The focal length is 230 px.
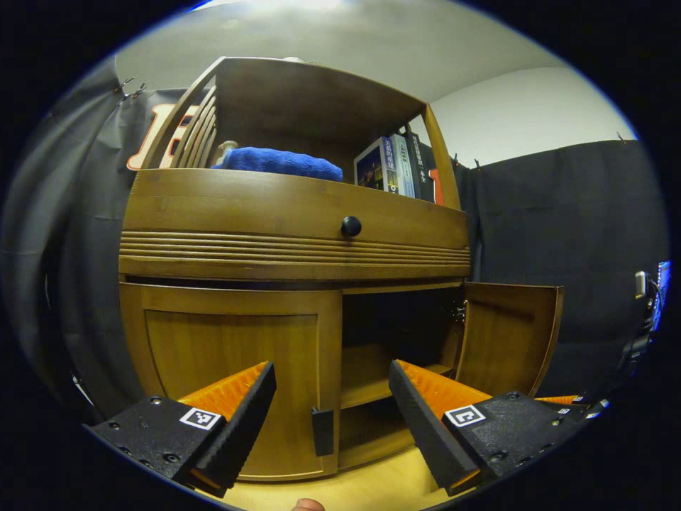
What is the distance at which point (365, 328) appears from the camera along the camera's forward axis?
625 millimetres

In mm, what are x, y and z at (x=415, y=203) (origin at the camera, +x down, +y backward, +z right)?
(-92, -331, 116)

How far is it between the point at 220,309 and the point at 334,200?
197 mm

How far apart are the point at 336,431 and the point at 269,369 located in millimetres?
257

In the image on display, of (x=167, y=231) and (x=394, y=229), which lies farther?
(x=394, y=229)

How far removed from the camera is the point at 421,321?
467mm

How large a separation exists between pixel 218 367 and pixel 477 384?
1.372 feet

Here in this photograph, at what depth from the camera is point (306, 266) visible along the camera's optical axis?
24.9cm

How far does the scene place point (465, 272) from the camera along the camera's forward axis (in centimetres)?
35.8

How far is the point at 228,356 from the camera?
215mm

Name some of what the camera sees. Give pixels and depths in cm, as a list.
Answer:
- flat black handle [323,430]: 24.4 cm
- folded blue towel [279,162]: 27.9 cm
- brown wooden double-door shoe cabinet [297,212]: 25.3 cm
- round black knob [352,227]: 26.3 cm
- wooden shelf [375,387]: 33.2 cm

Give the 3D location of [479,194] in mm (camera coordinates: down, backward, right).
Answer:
(-379, -1041, 763)

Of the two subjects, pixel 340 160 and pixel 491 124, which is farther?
pixel 491 124

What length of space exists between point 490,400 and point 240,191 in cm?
29.1

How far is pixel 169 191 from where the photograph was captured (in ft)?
0.63

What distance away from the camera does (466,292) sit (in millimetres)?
359

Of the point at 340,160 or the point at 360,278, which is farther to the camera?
the point at 340,160

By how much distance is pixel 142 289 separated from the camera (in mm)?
173
